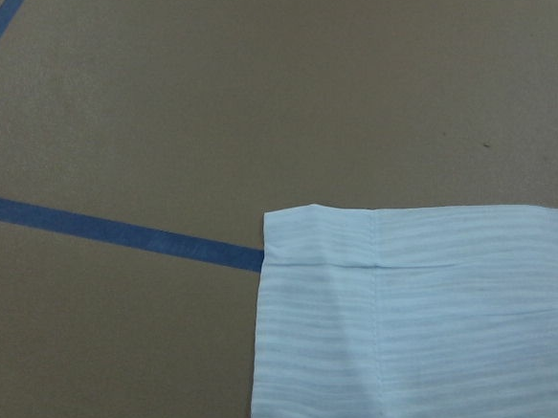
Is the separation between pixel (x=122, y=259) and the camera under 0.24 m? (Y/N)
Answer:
Y
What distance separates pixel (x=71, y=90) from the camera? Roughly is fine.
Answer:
0.22 m
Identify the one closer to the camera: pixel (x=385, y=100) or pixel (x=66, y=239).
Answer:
pixel (x=66, y=239)
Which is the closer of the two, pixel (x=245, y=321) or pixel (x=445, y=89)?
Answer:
pixel (x=245, y=321)
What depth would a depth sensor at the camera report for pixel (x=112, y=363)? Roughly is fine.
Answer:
0.17 m
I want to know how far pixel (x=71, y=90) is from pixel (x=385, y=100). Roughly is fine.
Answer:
0.15 m
